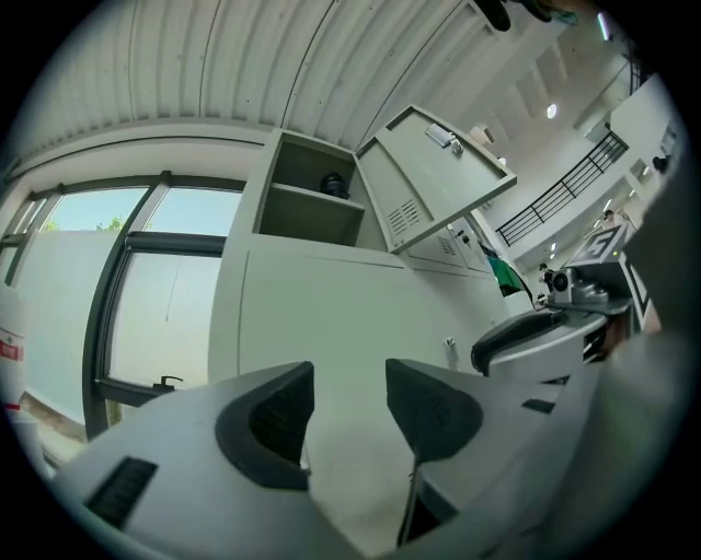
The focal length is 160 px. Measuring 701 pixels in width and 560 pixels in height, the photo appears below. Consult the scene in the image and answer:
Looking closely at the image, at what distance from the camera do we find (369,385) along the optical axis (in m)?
0.174

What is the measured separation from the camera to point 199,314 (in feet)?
2.097

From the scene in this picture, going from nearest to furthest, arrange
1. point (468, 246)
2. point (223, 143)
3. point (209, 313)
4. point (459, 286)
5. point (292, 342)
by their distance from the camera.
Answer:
1. point (292, 342)
2. point (459, 286)
3. point (468, 246)
4. point (209, 313)
5. point (223, 143)

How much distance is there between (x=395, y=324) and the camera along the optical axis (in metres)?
0.233

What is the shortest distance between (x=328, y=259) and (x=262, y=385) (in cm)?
18.5

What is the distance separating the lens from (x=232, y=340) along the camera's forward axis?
13.5 cm

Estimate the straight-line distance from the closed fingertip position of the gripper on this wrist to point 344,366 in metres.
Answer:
0.081

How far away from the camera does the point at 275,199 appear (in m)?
0.357

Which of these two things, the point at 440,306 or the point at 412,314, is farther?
the point at 440,306

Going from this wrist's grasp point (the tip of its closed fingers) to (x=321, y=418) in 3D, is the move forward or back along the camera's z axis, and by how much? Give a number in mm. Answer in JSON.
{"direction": "forward", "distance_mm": 26}

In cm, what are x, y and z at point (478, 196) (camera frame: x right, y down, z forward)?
(20.2, -12.6, 20.6)

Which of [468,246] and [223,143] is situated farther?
[223,143]

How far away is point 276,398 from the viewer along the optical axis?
0.064 meters

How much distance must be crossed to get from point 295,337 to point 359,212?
0.388 meters

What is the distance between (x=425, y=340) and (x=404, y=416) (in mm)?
187

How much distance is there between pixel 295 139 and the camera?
15.86 inches

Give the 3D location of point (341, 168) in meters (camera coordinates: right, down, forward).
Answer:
(-0.029, -0.378, 0.518)

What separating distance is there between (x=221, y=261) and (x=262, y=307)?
0.074 meters

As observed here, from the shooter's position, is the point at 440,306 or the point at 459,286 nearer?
the point at 440,306

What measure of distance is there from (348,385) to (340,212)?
0.406 m

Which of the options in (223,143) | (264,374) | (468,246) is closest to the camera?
(264,374)

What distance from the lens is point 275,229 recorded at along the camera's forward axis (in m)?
0.439

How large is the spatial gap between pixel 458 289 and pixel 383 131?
20.00 inches

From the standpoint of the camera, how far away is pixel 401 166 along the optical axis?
33.2 cm

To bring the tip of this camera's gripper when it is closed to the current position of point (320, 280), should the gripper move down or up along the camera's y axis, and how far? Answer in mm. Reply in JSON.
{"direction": "up", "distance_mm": 48}

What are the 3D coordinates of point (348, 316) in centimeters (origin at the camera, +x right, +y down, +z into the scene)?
(-0.1, 5.1, 20.5)

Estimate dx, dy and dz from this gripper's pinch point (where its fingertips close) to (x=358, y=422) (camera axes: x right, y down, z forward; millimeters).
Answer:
(2, 109, 37)
